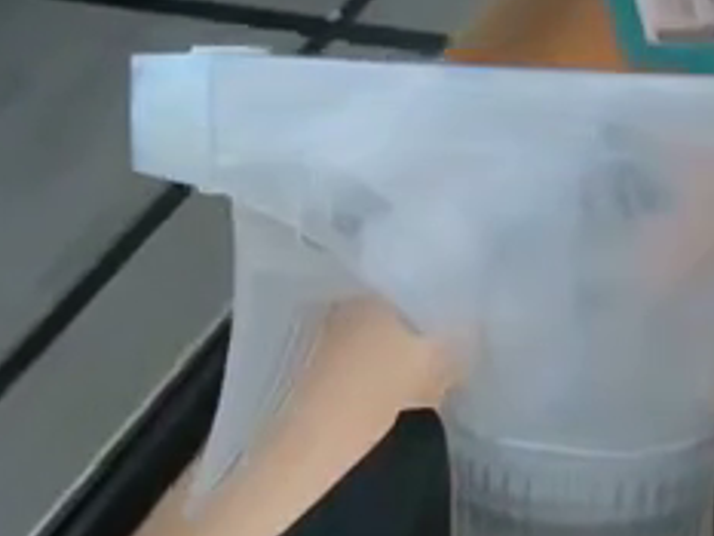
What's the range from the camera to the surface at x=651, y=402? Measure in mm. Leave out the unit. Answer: 99
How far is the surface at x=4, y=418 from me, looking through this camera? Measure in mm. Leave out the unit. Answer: 1920
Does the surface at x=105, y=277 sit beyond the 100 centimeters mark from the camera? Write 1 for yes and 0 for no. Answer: 1
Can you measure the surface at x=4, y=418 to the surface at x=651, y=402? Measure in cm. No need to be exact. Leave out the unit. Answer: 196
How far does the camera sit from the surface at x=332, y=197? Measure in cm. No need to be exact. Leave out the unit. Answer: 11
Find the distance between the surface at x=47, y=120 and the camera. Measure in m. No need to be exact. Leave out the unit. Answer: 2.65
